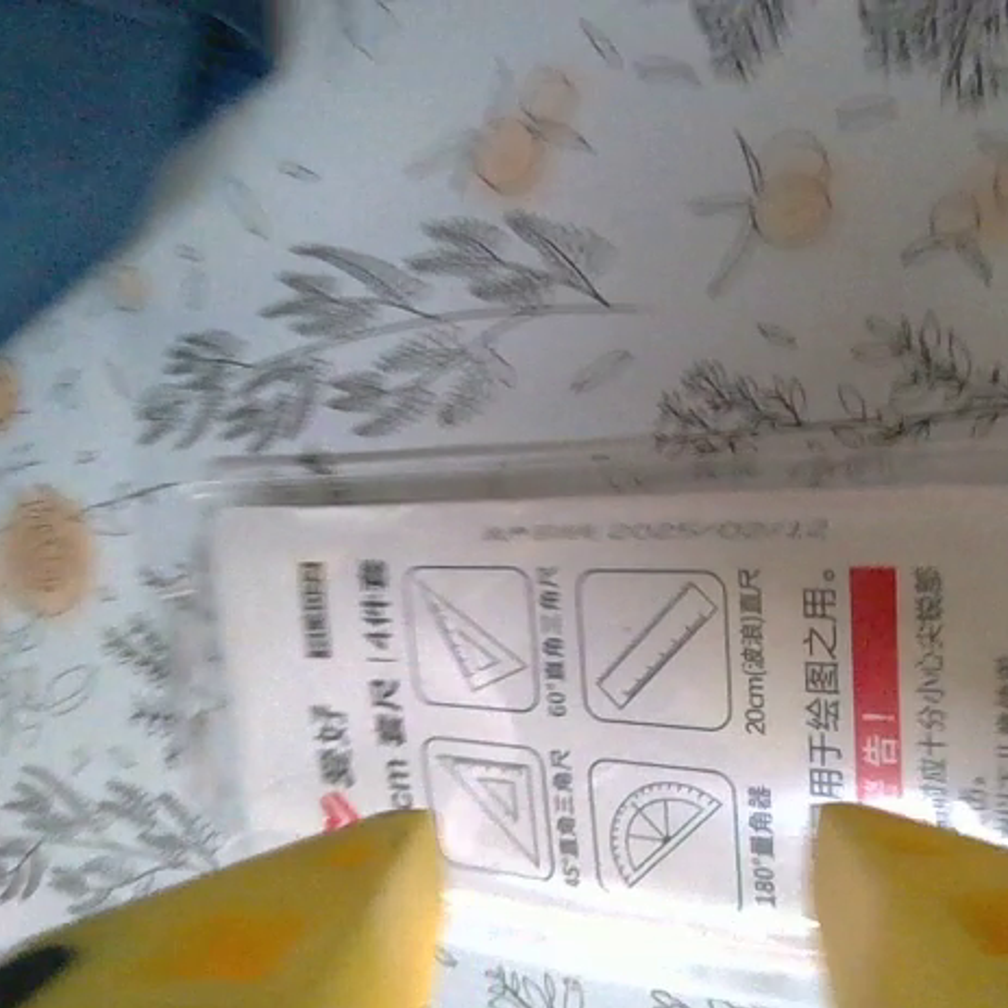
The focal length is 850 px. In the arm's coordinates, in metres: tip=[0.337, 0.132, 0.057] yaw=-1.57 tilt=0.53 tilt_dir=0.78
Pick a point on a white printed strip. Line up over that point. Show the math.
White printed strip: at (776, 702)
Spot straight below the gripper: (723, 734)
Gap right in the image ≈ 0.009 m
Gap up in the image ≈ 0.006 m
Image right, in the arm's axes = (cos(yaw), sin(yaw)) = (cos(-1.57), sin(-1.57)) = (0.001, -1.000)
Image up, in the arm's axes = (-sin(yaw), cos(yaw)) = (1.000, 0.001)
Move = gap right · image right + gap up · image up = 0.009 · (0.001, -1.000) + 0.006 · (1.000, 0.001) = (0.006, -0.009) m
Target = tip + move = (0.337, 0.132) + (0.006, -0.009) = (0.343, 0.123) m
Distance to move = √(0.006² + (-0.009)²) = 0.011 m
Lined up to begin with (within 0.02 m)? 0.011 < 0.02, so yes
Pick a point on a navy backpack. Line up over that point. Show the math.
Navy backpack: at (44, 153)
Spot straight below the gripper: (723, 734)
Gap right in the image ≈ -0.108 m
Gap up in the image ≈ 0.095 m
Image right, in the arm's axes = (cos(yaw), sin(yaw)) = (cos(-1.57), sin(-1.57)) = (0.001, -1.000)
Image up, in the arm's axes = (-sin(yaw), cos(yaw)) = (1.000, 0.001)
Move = gap right · image right + gap up · image up = -0.108 · (0.001, -1.000) + 0.095 · (1.000, 0.001) = (0.095, 0.108) m
Target = tip + move = (0.337, 0.132) + (0.095, 0.108) = (0.432, 0.240) m
Distance to move = √(0.095² + 0.108²) = 0.144 m
Lined up to begin with (within 0.02 m)? 0.144 ≥ 0.02, so no
